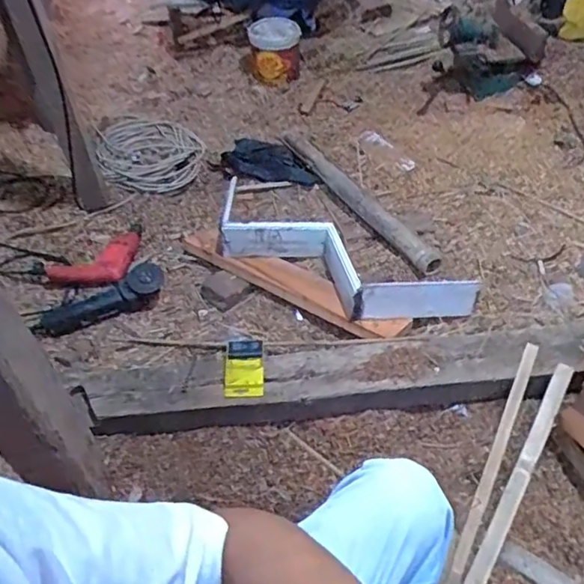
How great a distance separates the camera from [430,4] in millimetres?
2244

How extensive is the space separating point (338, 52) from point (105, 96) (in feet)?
2.835

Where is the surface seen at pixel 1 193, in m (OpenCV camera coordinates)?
(-0.835, -0.284, 1.646)

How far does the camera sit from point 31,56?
5.039 ft

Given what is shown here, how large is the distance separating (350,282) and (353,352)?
142 millimetres

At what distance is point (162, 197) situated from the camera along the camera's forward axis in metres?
1.601

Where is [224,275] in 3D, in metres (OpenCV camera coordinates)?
(-0.161, -0.039, 1.371)

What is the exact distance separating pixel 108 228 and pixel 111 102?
84.1 cm

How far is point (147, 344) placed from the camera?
4.158 feet

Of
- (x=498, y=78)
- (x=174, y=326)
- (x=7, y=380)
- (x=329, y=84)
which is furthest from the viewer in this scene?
(x=329, y=84)

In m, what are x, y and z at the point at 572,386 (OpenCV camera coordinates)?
(0.531, 0.179, 1.083)

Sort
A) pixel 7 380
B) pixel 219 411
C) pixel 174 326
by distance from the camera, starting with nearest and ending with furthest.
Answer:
1. pixel 7 380
2. pixel 219 411
3. pixel 174 326

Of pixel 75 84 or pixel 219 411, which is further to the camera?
pixel 75 84

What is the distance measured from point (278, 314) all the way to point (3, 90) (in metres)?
1.279

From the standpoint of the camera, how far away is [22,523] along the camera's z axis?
0.266 meters

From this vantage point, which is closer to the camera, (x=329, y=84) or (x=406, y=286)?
(x=406, y=286)

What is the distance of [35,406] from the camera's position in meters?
0.746

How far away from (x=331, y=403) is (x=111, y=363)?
18.84 inches

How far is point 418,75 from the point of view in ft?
6.133

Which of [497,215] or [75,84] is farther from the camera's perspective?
[75,84]

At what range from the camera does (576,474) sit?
3.275ft

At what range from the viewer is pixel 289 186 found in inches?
63.34

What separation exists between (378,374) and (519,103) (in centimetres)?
103.5
